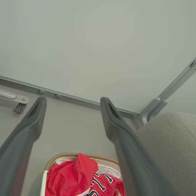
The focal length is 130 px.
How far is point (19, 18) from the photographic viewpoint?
1.465 ft

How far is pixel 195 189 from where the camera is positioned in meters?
0.425

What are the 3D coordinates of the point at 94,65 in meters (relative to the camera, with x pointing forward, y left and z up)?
(0.655, 0.016, 0.159)

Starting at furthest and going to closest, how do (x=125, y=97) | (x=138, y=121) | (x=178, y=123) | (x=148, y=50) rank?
(x=138, y=121) → (x=125, y=97) → (x=148, y=50) → (x=178, y=123)

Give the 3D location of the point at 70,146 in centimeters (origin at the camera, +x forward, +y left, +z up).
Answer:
(59.6, 12.6, -22.2)

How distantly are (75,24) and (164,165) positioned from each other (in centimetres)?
62.1

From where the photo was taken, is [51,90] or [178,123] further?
[51,90]

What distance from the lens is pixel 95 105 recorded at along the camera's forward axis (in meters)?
0.869

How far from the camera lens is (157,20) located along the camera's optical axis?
580 millimetres

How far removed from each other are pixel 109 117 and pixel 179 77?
33.51 inches

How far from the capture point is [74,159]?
1.379 feet

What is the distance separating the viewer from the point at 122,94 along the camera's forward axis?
81.8 cm

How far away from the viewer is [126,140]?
0.248 ft

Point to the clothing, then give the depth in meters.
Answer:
(72, 178), 0.370 meters

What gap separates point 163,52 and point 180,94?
0.336 meters

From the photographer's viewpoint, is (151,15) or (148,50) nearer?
(151,15)

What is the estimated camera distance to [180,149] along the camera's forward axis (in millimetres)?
500

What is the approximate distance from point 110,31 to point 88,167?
51.8 cm
